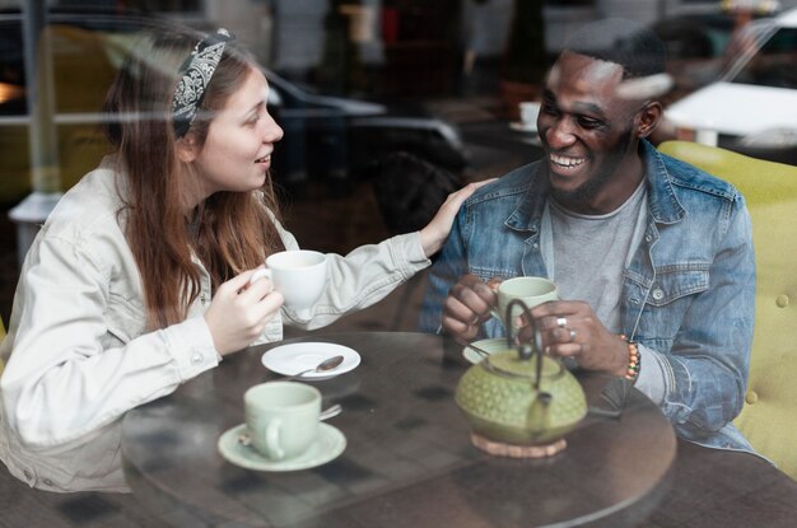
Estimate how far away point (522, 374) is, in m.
1.438
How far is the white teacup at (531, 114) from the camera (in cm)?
247.4
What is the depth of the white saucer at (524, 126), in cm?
243.8
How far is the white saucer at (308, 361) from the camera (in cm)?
183.1
